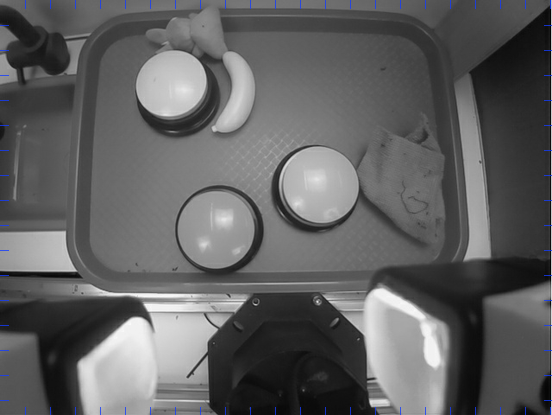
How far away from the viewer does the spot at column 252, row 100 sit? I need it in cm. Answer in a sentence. The distance from the camera to the spot at column 252, row 100 comes out to 30.2 cm.
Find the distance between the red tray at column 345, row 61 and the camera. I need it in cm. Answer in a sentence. Seen from the camera, the red tray at column 345, row 61 lies at a depth of 31.4 cm.
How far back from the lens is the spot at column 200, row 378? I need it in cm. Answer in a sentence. The distance from the camera to the spot at column 200, row 378 comes out to 30.0 cm.
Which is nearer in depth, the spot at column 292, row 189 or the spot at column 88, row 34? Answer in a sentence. Comparing the spot at column 292, row 189 and the spot at column 88, row 34, the smaller distance from the camera belongs to the spot at column 292, row 189.
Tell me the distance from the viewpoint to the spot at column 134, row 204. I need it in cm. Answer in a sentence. The spot at column 134, row 204 sits 30.6 cm from the camera.
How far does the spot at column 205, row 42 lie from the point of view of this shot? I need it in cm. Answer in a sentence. The distance from the camera to the spot at column 205, row 42 comes out to 29.8 cm.
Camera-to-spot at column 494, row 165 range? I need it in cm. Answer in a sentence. Relative to the camera, the spot at column 494, row 165 sits at a depth of 29.4 cm.
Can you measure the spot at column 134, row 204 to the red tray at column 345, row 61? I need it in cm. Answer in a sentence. The spot at column 134, row 204 and the red tray at column 345, row 61 sit about 28.4 cm from each other.
